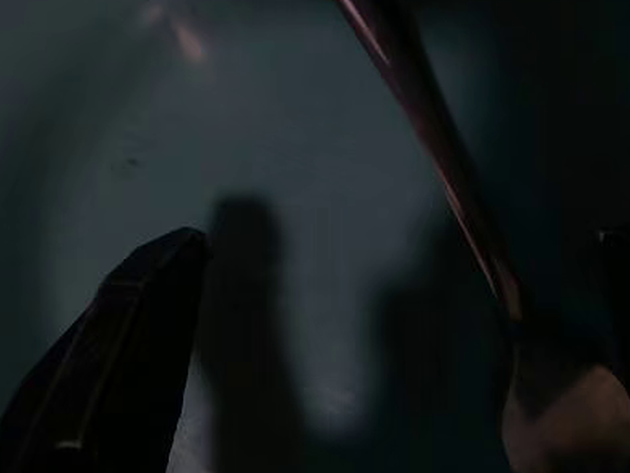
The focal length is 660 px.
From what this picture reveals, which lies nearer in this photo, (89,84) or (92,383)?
(92,383)

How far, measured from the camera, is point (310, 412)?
0.411 ft

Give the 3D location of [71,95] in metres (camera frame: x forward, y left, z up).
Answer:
(0.133, 0.049, 0.028)

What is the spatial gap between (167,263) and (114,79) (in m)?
0.055

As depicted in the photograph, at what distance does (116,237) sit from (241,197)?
1.04 inches

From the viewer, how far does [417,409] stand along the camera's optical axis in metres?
0.122

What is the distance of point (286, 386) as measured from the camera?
0.126 metres

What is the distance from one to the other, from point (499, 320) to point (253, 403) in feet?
0.160

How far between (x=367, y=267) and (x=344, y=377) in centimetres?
2.1

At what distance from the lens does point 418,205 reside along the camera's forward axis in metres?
0.121

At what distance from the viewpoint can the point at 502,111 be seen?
0.119m

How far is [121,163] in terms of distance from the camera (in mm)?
133

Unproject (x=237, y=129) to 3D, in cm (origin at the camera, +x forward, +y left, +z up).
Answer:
(12.9, 1.5, 2.1)

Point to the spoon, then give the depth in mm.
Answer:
[396,86], 104 mm

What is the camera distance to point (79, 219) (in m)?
0.134

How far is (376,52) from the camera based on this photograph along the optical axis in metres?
0.103
